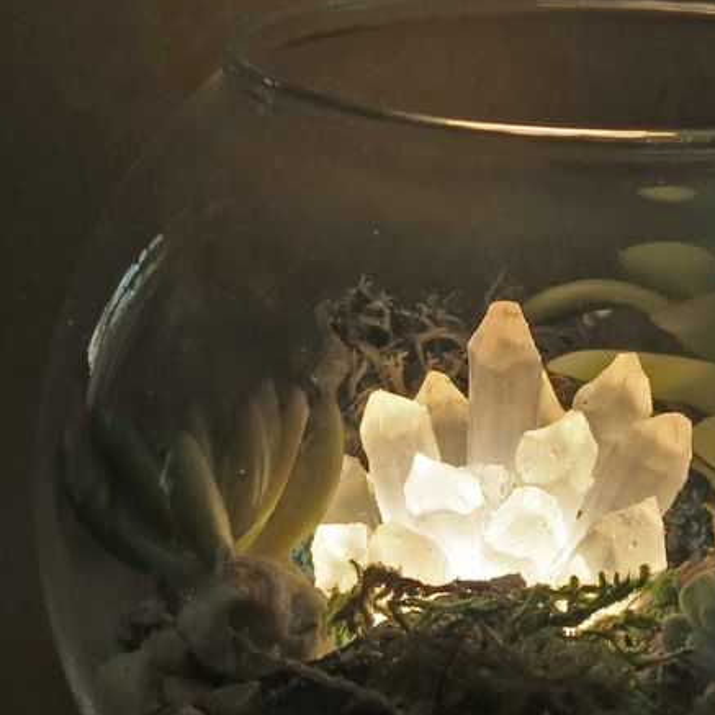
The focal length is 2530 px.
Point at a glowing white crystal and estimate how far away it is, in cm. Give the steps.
Pixel: (508, 472)
Edge pixels: (331, 504), (688, 442)
Span in the image = √((688 − 331)² + (504 − 442)²) = 362 px
True span ≈ 6.8 cm
Distance from the camera = focal length × true span / span in the image = 2530 × 6.8 / 362 = 47.5 cm
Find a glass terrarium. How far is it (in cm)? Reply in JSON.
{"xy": [604, 498], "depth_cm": 47.6}
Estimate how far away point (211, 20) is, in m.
0.612
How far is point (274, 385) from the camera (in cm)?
44.9
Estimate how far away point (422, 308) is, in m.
0.472
